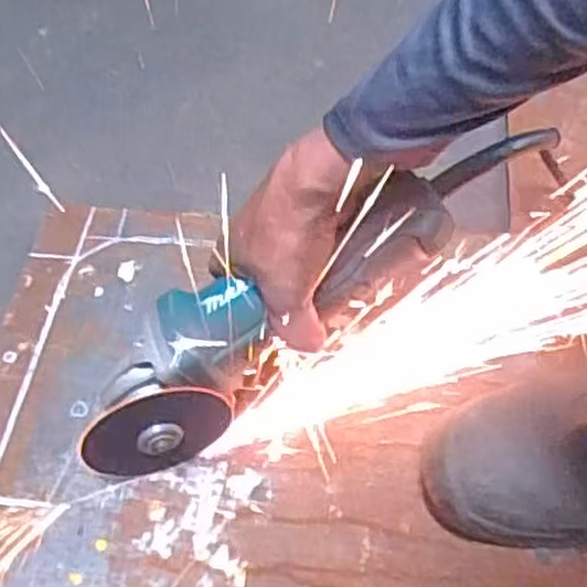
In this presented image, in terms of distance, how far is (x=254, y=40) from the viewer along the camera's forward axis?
0.876 m

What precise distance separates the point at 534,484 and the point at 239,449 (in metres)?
0.210

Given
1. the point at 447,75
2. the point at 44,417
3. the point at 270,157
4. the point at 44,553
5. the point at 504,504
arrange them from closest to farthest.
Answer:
the point at 447,75 < the point at 504,504 < the point at 44,553 < the point at 44,417 < the point at 270,157

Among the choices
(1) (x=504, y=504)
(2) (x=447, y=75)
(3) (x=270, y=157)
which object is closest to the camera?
(2) (x=447, y=75)

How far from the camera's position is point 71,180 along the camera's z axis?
29.82 inches

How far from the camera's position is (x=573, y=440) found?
1.657 feet

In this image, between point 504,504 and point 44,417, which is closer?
point 504,504

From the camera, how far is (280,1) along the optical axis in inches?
35.99

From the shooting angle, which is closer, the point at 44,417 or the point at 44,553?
the point at 44,553

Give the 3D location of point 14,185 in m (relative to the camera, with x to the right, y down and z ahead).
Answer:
(-0.268, -0.106, 0.777)

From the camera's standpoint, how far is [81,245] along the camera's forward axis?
0.708 metres

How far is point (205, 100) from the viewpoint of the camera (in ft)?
2.704

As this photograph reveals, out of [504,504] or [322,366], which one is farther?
[322,366]

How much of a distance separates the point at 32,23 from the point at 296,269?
620mm

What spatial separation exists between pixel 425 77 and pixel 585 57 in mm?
83

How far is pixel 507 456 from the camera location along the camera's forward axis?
513 millimetres

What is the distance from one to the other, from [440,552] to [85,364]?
1.008 feet

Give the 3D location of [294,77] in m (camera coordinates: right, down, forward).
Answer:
(0.001, -0.236, 0.849)

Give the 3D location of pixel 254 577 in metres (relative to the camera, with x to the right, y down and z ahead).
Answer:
(-0.025, 0.190, 0.549)

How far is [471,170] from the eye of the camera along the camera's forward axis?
52.4 cm

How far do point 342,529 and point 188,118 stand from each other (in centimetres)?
44.8

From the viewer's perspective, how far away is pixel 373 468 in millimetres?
584

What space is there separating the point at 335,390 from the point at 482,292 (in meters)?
0.132
